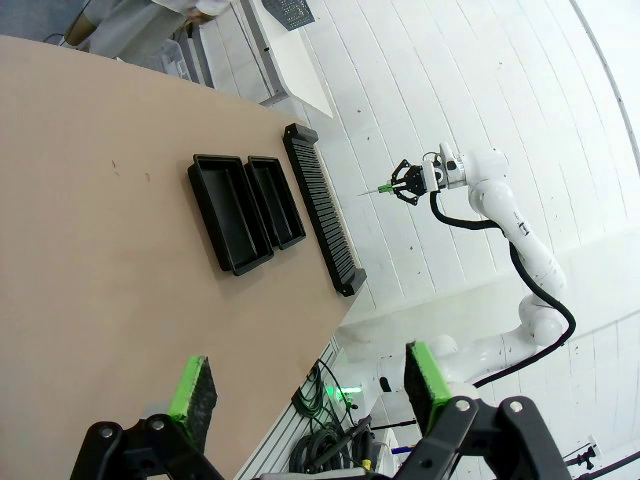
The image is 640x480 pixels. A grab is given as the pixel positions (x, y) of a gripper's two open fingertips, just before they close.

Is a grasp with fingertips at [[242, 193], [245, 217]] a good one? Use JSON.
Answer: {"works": false, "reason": "slips"}

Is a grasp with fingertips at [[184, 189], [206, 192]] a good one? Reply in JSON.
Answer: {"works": true}

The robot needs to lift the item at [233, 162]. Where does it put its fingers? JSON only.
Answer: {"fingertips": [[199, 148], [209, 183]]}

